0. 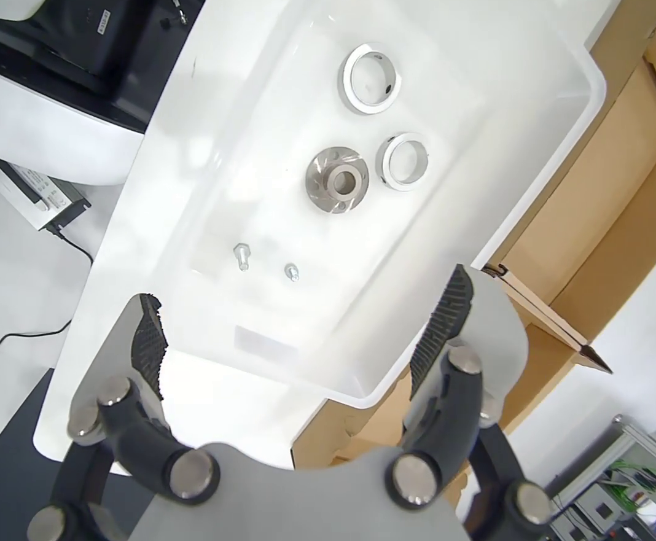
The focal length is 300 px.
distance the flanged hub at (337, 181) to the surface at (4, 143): 61.4 cm.
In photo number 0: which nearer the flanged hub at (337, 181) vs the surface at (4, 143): The flanged hub at (337, 181).
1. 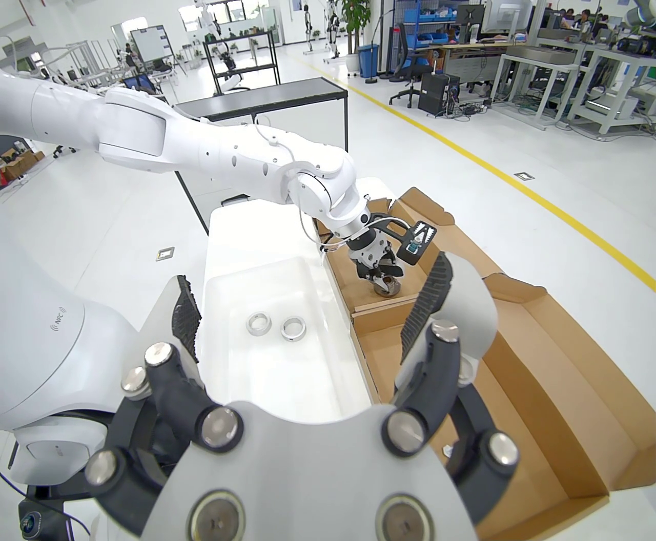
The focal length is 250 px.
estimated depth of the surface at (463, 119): 295.0 cm.
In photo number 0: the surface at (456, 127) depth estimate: 27.6 cm.
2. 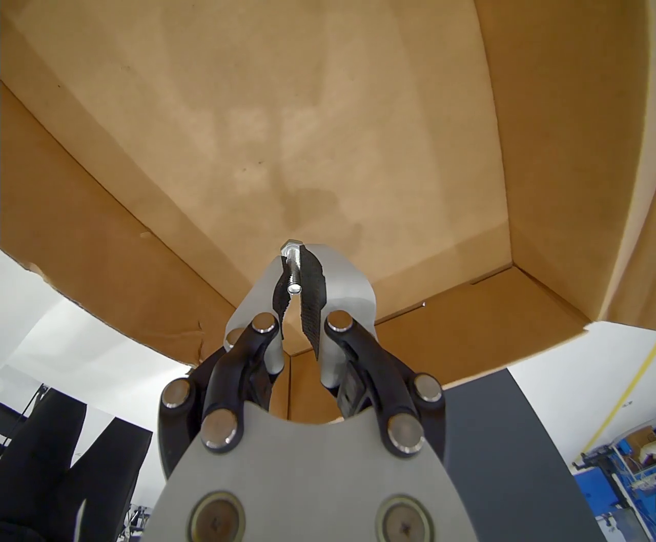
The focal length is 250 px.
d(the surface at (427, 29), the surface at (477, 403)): 86.2 cm.
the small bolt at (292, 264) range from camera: 12.9 cm.
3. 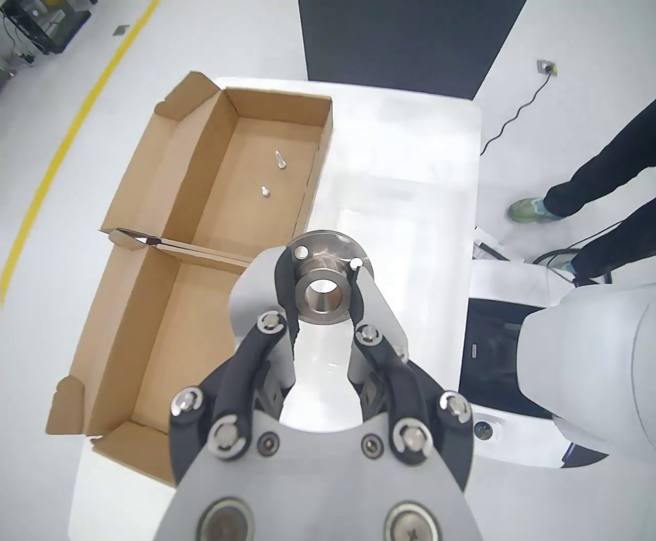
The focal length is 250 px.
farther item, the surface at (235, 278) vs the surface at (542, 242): The surface at (542, 242).
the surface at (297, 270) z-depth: 13.3 cm.
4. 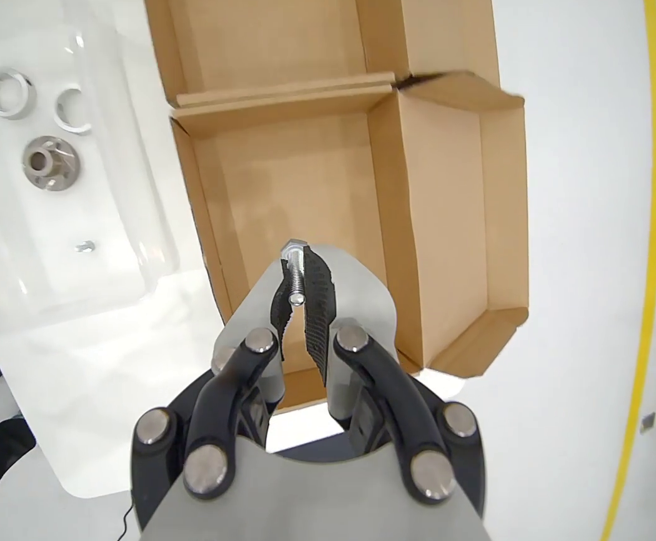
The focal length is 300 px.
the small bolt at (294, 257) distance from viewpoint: 12.8 cm.
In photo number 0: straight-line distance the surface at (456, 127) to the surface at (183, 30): 59.2 cm.
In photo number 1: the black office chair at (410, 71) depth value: 335.2 cm.
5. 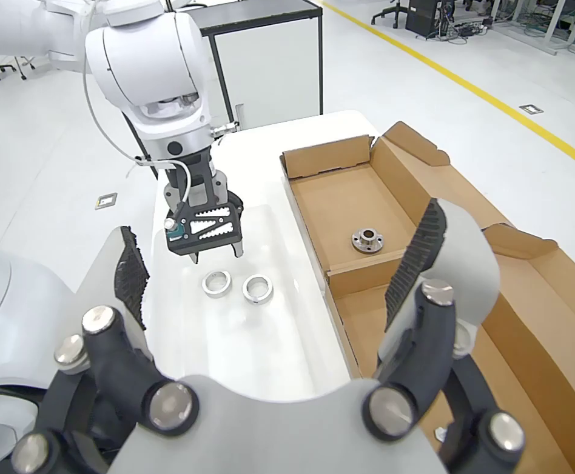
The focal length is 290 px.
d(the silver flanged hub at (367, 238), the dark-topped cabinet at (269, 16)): 80.8 cm.
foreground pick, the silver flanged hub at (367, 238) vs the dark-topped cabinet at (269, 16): The silver flanged hub.
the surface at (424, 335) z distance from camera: 7.3 cm.
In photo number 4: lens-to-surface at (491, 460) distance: 150.3 cm.
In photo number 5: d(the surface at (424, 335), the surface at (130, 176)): 212.8 cm.
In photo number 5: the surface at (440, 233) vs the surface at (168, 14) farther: The surface at (168, 14).
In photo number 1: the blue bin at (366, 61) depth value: 447.4 cm.
